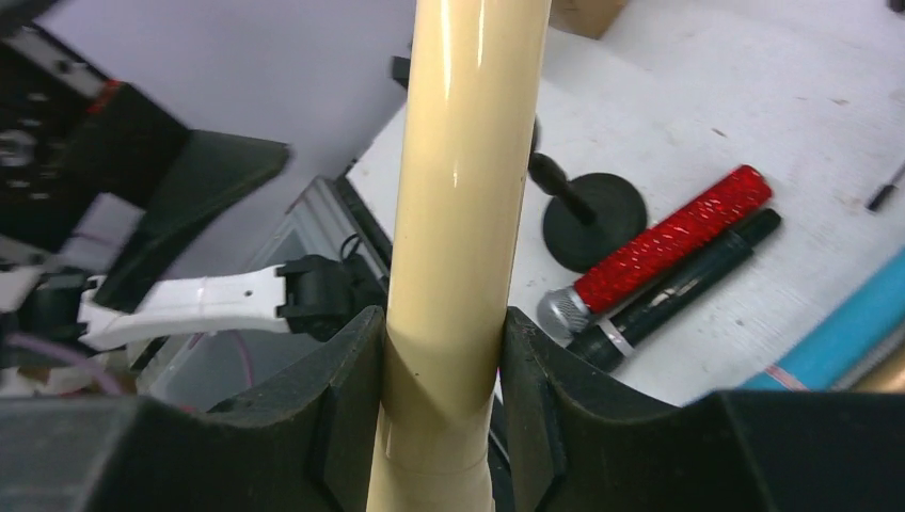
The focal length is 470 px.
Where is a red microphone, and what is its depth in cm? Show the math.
Pixel: (740, 194)
Edge pixels: (641, 234), (664, 270)
Span in the image = √((664 − 641)² + (270 − 234)²) = 43 px
Physical span ≈ 3.8 cm
Depth = focal length × physical span ÷ span in the image = 470 × 3.8 ÷ 43 = 41.5 cm
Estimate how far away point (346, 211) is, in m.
0.729
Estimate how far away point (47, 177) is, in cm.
20.4
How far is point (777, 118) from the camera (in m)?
0.423
